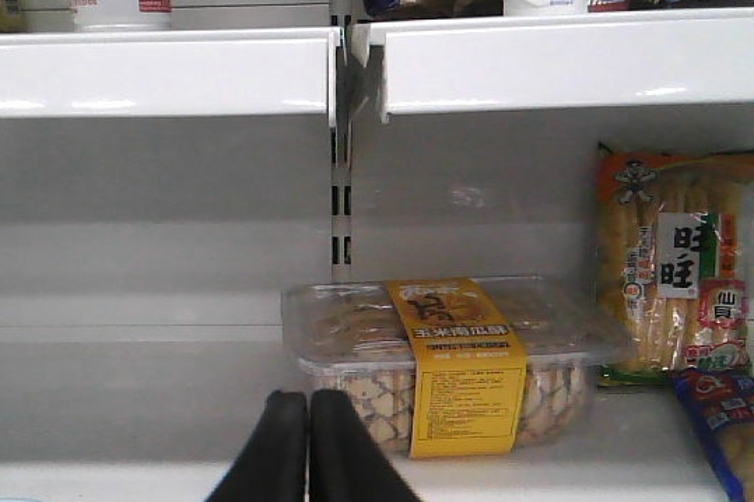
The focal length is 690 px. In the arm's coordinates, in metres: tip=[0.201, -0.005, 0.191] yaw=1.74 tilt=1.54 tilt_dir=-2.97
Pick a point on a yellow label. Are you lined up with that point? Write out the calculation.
Yellow label: at (459, 361)
Spot straight below the gripper: below the image
Offset right in the image ≈ 0.098 m
Offset up in the image ≈ 0.293 m
Image right, in the arm's axes = (cos(yaw), sin(yaw)) = (cos(1.74), sin(1.74)) = (-0.168, 0.986)
Image up, in the arm's axes = (-sin(yaw), cos(yaw)) = (-0.986, -0.168)
Move = offset right · image right + offset up · image up = 0.098 · (-0.168, 0.986) + 0.293 · (-0.986, -0.168) = (-0.305, 0.047) m
Goal = tip + move = (0.201, -0.005) + (-0.305, 0.047) = (-0.104, 0.042) m
Length of the move = √((-0.305)² + 0.047²) = 0.309 m
Lined up (within 0.02 m)? 0.309 ≥ 0.02, so no
